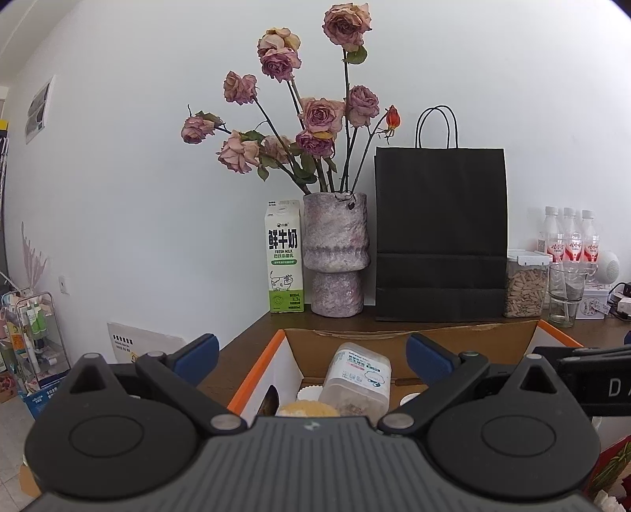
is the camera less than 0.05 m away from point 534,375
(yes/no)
No
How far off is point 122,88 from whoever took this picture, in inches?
Roughly 30.3 in
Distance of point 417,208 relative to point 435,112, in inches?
Roughly 9.6 in
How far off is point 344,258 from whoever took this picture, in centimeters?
Roughly 54.9 cm
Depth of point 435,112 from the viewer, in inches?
Roughly 21.5 in
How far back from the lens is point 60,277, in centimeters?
Roughly 103.1 cm
